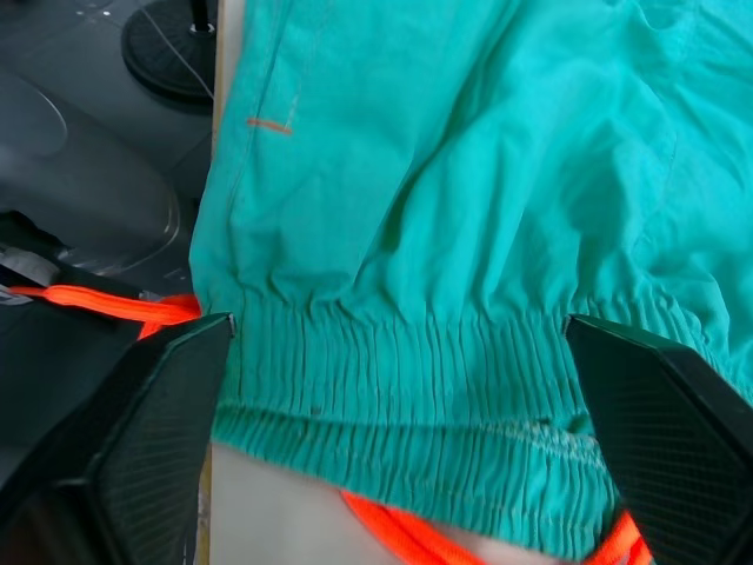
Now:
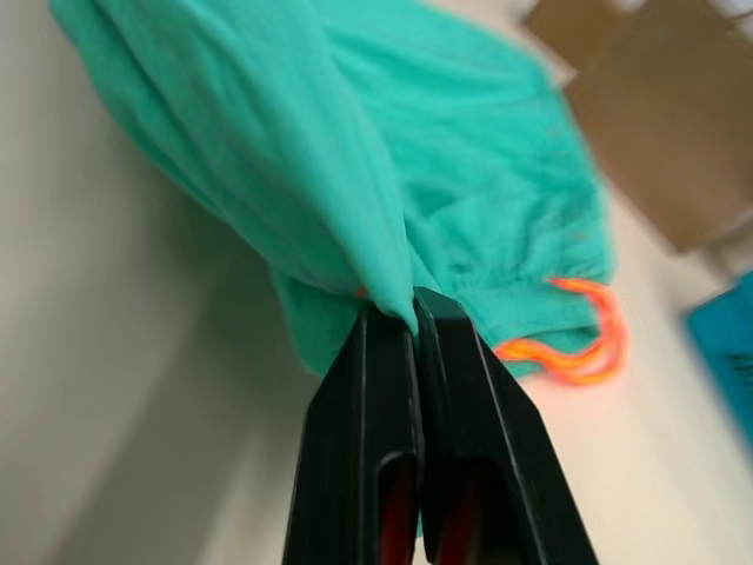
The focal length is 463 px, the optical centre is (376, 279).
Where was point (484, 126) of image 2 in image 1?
out of view
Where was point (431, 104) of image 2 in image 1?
out of view
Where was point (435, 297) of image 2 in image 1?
on the gripper
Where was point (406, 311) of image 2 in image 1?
moved
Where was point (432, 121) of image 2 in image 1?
out of view
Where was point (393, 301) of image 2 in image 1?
moved
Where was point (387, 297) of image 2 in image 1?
moved
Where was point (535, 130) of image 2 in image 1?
out of view
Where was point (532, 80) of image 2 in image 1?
out of view
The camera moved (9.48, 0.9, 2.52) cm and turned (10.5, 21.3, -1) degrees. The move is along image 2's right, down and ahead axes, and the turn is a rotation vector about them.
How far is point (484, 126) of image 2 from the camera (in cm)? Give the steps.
Same point in image 1: out of view, so can't triangulate
Depth by eye: about 32.6 cm
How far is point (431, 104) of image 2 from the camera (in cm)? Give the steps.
Same point in image 1: out of view, so can't triangulate
Depth by eye: about 31.0 cm
